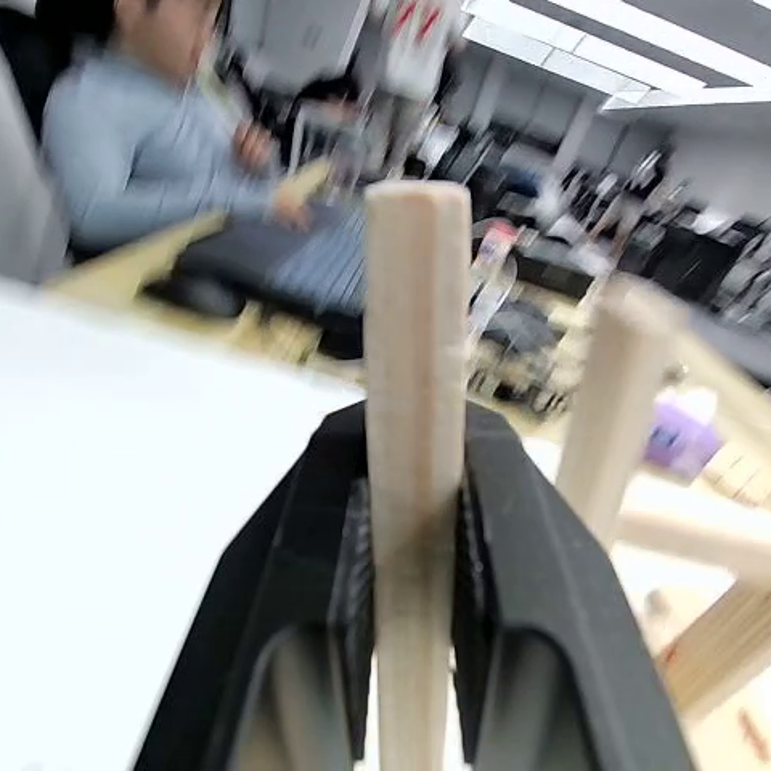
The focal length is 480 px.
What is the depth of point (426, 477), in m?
0.066
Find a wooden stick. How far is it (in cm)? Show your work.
Pixel: (416, 322)
Endpoints: (368, 475), (461, 476)
Size in pixels = √((461 - 368)² + (476 - 475)²) = 93 px
Real size ≈ 1.3 cm
Depth = focal length · real size / size in pixels = 480 · 1.3 / 93 = 6.7 cm
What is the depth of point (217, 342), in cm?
51.1
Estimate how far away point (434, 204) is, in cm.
6.0
